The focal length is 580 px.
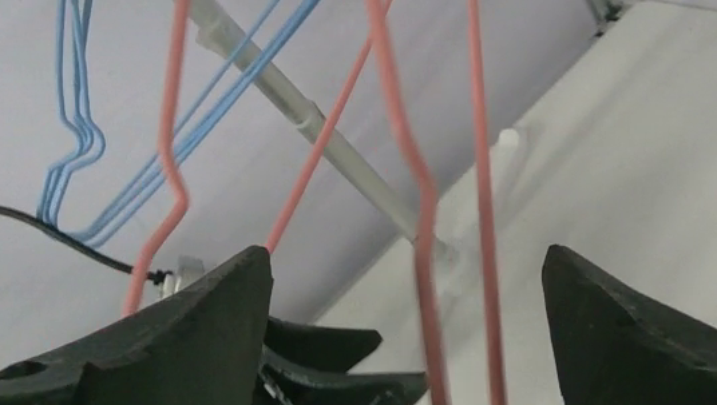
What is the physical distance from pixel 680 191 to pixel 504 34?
33.2cm

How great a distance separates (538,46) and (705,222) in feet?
1.237

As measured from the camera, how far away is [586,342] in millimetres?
110

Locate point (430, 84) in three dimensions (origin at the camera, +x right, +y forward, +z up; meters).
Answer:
(0.093, 0.727, 0.150)

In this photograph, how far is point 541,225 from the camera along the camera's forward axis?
0.581 meters

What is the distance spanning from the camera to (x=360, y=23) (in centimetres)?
66.7

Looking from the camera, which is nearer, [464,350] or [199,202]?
[464,350]

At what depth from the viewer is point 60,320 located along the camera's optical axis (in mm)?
703

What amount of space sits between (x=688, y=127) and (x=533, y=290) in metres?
0.220

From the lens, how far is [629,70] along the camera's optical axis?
630mm

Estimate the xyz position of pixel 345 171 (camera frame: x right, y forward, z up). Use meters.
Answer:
(-0.009, 0.502, 0.027)

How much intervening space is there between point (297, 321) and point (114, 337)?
0.738m

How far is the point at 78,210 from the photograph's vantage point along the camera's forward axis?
2.153 ft

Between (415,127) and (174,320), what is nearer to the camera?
(174,320)

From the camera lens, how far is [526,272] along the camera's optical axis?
557mm

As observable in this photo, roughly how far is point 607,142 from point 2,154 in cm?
61.9

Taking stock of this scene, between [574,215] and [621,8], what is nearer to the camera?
[574,215]

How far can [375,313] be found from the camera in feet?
2.183

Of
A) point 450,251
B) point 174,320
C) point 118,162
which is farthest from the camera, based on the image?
point 118,162

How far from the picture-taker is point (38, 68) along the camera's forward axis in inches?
23.08

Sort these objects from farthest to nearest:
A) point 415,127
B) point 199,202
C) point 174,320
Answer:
point 415,127 → point 199,202 → point 174,320

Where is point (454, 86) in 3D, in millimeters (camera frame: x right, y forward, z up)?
(126, 740, 151)

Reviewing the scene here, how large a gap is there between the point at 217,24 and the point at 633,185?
39.8 centimetres
